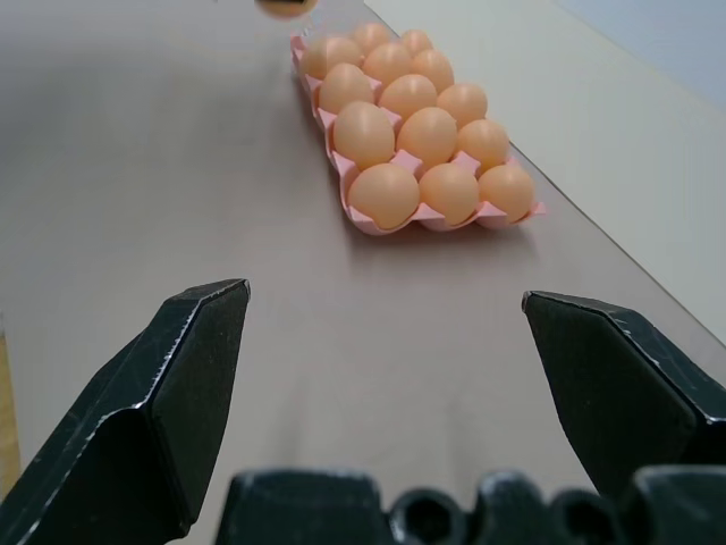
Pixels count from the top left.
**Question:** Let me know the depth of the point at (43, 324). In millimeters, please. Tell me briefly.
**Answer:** Measured from the camera, the point at (43, 324) is 209 millimeters away.

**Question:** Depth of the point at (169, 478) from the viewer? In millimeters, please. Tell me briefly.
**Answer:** The point at (169, 478) lies at roughly 61 millimeters from the camera.

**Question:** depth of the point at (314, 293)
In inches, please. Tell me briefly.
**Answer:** The point at (314, 293) has a depth from the camera of 10 inches.

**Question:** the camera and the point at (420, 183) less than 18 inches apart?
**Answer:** Yes

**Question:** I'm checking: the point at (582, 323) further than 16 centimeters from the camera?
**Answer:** No

